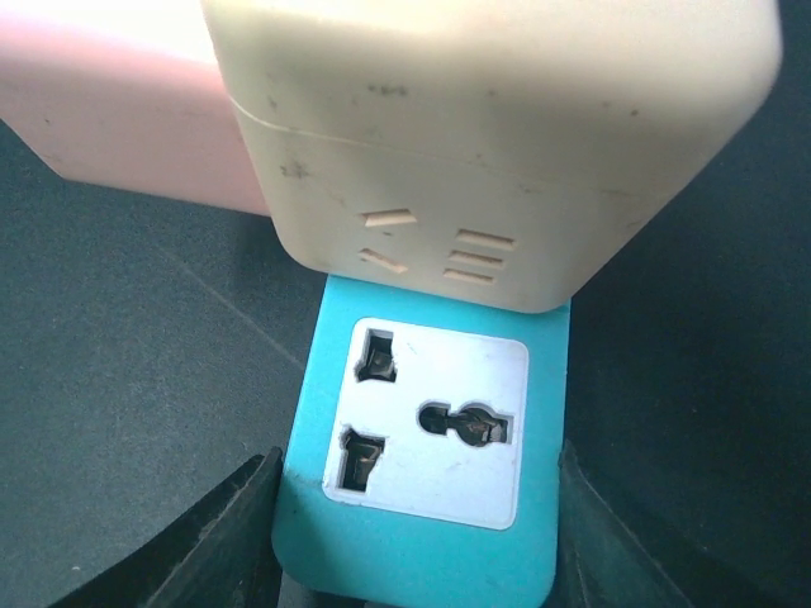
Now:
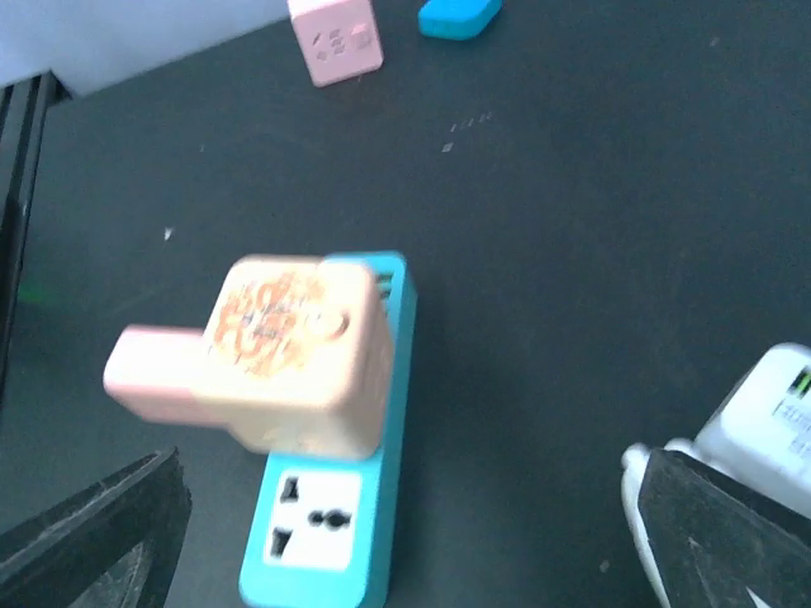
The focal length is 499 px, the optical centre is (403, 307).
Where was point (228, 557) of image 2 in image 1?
[215, 460]
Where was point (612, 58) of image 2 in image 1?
out of view
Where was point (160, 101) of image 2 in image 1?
out of view
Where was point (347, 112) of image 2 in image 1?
out of view
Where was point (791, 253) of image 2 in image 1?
out of view
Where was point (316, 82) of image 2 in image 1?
out of view
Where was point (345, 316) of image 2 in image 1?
out of view
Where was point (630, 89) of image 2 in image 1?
out of view
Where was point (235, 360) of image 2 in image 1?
out of view
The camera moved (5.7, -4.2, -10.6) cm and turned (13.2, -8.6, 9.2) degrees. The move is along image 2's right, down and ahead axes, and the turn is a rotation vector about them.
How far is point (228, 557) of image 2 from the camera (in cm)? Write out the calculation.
Same point in image 1: (215, 460)
Lens distortion: small
With the camera's turn undone = (215, 460) rotated by (-13.2, 8.6, -9.2) degrees = (319, 613)
Parallax in x = 319 - 228 = 91 px
Pixels from centre = 319 - 403 = -84 px
Depth = (focal length * move right - pixels from centre * move ahead) / parallax = (499 * 5.7 - (-84) * (-10.6)) / 91 = (2844.3 - 890.4) / 91 = 1953.9 / 91 = 21.5 cm
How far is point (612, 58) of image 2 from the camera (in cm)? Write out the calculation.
Same point in image 1: out of view, so can't triangulate
Depth: about 35.4 cm
